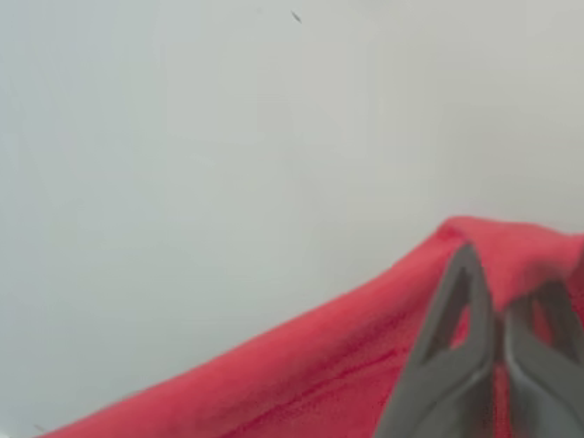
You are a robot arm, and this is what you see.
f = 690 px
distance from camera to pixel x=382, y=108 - 588 mm.
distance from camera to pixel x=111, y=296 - 919 mm.
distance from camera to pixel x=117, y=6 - 662 mm.
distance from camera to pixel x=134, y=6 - 653 mm.
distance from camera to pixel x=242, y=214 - 738 mm.
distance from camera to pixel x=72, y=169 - 812 mm.
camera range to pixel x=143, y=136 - 738 mm.
